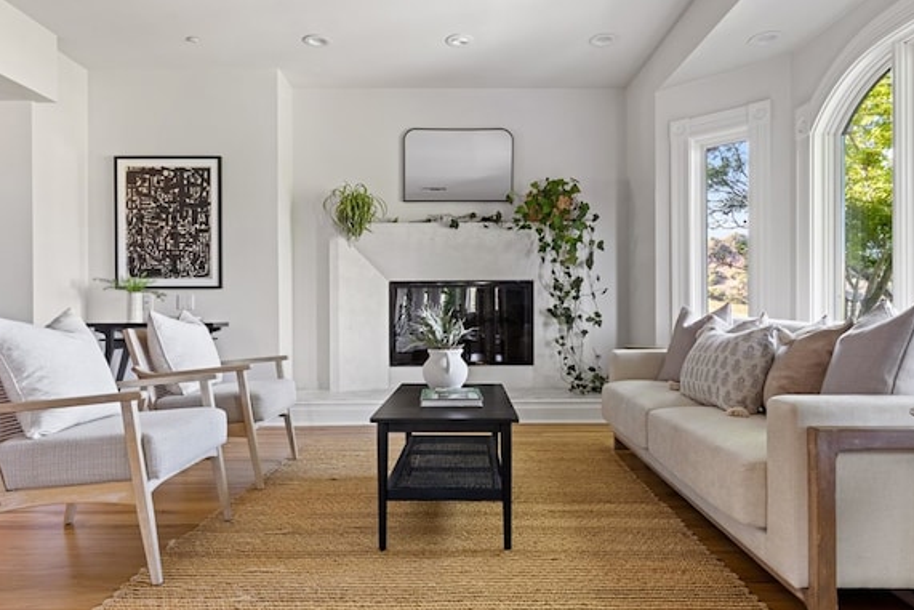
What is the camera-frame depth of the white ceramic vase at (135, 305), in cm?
451.2
